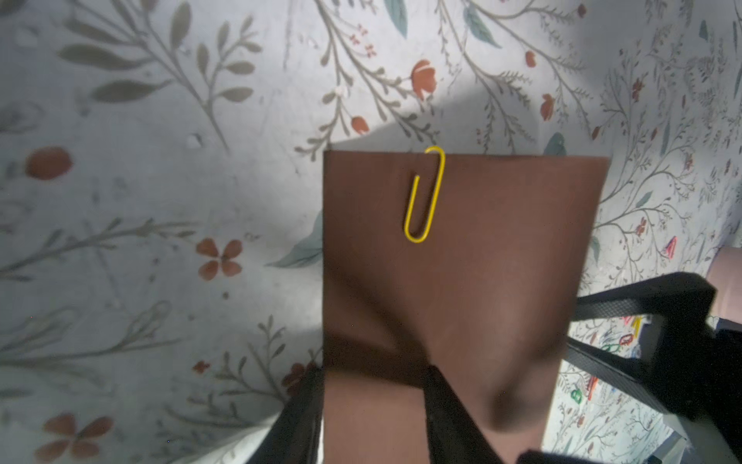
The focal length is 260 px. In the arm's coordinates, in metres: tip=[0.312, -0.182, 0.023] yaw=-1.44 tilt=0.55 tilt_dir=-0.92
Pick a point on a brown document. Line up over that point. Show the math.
Brown document: at (395, 308)
Going straight down, the gripper lands at: (365, 370)
Error right in the image ≈ 0.013 m
Error up in the image ≈ 0.021 m
Image right, in the arm's axes = (cos(yaw), sin(yaw)) = (cos(-1.44), sin(-1.44)) = (0.130, -0.991)
Image up, in the arm's axes = (-sin(yaw), cos(yaw)) = (0.991, 0.130)
Move = error right · image right + error up · image up = 0.013 · (0.130, -0.991) + 0.021 · (0.991, 0.130) = (0.023, -0.010) m
New position = tip + move = (0.312, -0.182) + (0.023, -0.010) = (0.335, -0.192) m
Length of the move = √(0.023² + (-0.010)²) = 0.025 m
Lined up before the move (within 0.02 m)? 0.025 ≥ 0.02, so no
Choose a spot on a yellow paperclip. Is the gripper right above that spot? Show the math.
Yellow paperclip: at (431, 149)
Going straight down, the gripper lands at: (365, 370)
Error right in the image ≈ 0.032 m
Error up in the image ≈ 0.077 m
Image right, in the arm's axes = (cos(yaw), sin(yaw)) = (cos(-1.44), sin(-1.44)) = (0.130, -0.991)
Image up, in the arm's axes = (-sin(yaw), cos(yaw)) = (0.991, 0.130)
Move = error right · image right + error up · image up = 0.032 · (0.130, -0.991) + 0.077 · (0.991, 0.130) = (0.080, -0.022) m
New position = tip + move = (0.312, -0.182) + (0.080, -0.022) = (0.392, -0.204) m
Length of the move = √(0.080² + (-0.022)²) = 0.083 m
Lined up (within 0.02 m)? 0.083 ≥ 0.02, so no
